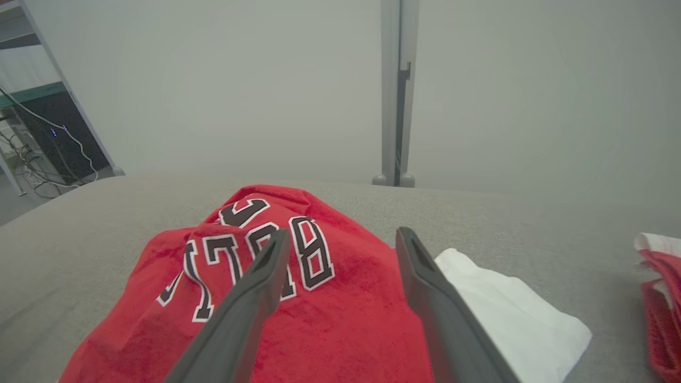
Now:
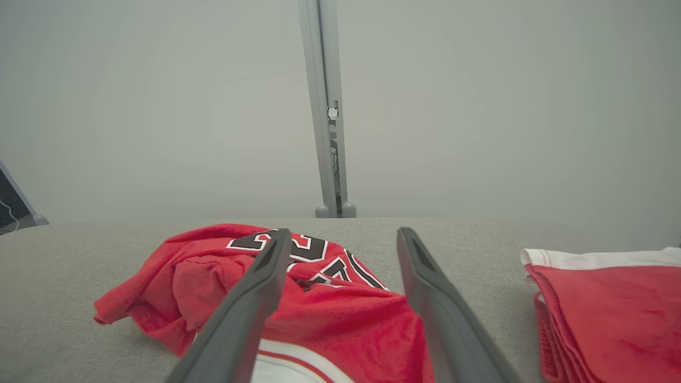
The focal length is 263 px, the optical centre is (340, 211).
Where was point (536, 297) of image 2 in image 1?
[649, 285]
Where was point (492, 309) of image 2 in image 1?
[591, 294]
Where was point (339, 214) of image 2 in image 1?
[397, 184]
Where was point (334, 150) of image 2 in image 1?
[399, 117]
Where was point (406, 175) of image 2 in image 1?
[476, 148]
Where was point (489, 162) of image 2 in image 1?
[575, 139]
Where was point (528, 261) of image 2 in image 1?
[644, 247]
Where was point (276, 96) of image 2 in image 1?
[345, 57]
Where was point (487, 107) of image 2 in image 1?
[584, 75]
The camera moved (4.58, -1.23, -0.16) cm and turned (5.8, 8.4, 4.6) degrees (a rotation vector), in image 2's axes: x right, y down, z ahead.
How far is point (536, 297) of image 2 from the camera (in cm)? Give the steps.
Match in image 1: (649, 285)
Lens distortion: too large to triangulate
Depth by eye ~ 20.7 cm
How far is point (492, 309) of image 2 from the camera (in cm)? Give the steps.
Match in image 1: (591, 294)
Lens distortion: too large to triangulate
Depth by eye ~ 23.7 cm
